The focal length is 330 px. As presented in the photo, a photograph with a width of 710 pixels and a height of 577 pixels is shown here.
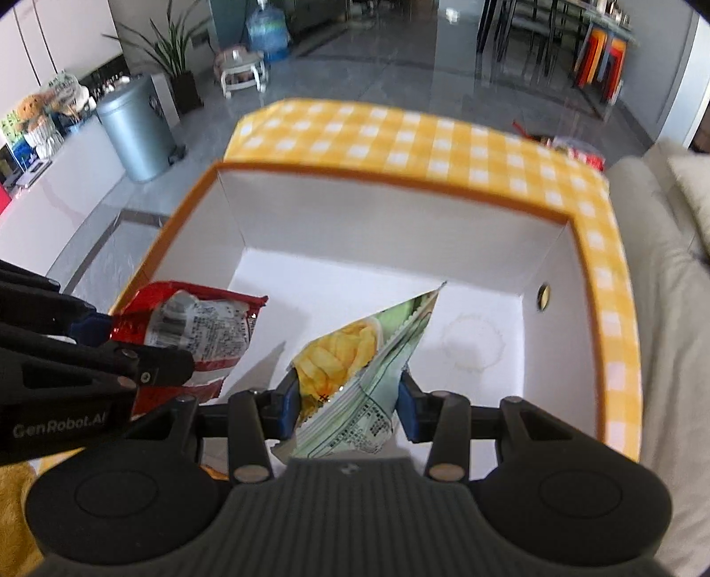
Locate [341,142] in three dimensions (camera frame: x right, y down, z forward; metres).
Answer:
(-0.014, -0.225, 0.444)

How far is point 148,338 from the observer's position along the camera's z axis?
13.2cm

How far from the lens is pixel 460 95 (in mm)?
1436

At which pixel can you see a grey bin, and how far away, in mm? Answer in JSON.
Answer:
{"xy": [132, 128], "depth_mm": 906}

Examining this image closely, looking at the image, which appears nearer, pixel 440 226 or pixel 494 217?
pixel 494 217

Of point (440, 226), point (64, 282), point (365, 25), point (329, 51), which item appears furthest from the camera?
point (365, 25)

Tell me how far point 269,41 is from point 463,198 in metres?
2.211

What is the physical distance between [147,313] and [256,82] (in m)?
1.786

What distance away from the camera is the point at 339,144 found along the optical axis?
44.0 centimetres

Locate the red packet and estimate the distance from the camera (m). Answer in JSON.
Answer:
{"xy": [199, 325], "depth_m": 0.154}

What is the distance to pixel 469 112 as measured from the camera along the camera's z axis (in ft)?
4.345

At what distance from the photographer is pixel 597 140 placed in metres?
1.297

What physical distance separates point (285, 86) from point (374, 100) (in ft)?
1.750

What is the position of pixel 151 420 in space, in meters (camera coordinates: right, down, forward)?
(-0.053, 0.033, 0.073)

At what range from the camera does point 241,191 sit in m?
0.267

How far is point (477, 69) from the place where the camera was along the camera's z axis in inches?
67.21

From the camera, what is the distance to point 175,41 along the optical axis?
109.0 centimetres

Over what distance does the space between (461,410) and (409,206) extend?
0.617ft

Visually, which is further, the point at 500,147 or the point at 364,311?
the point at 500,147
